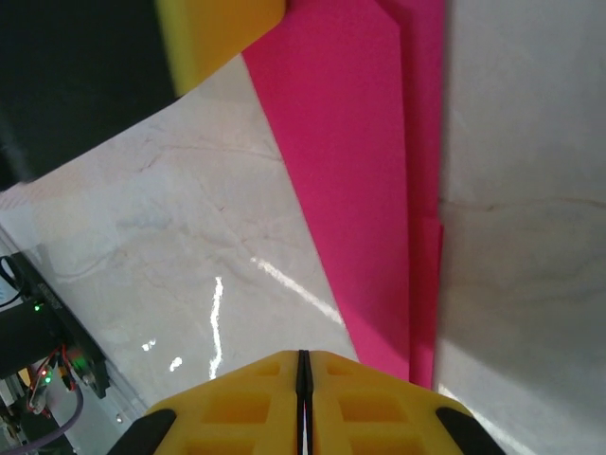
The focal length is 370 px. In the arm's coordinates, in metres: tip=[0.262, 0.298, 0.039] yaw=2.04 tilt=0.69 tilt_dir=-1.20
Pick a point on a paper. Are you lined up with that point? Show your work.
Paper: pixel (325, 70)
Where the gripper would land if lowered vertically: (362, 317)
Offset right in the image ≈ -0.013 m
Offset up in the image ≈ 0.069 m
Image right, in the arm's axes = (cos(yaw), sin(yaw)) = (cos(2.04), sin(2.04)) = (-0.452, 0.892)
Image up, in the arm's axes = (-sin(yaw), cos(yaw)) = (-0.892, -0.452)
Move = offset right · image right + offset up · image up = -0.013 · (-0.452, 0.892) + 0.069 · (-0.892, -0.452) = (-0.056, -0.043) m
New position = tip + move = (0.262, 0.298) + (-0.056, -0.043) = (0.206, 0.255) m
Length of the move = √((-0.056)² + (-0.043)²) = 0.071 m
Lined up (within 0.02 m)? 0.071 ≥ 0.02, so no
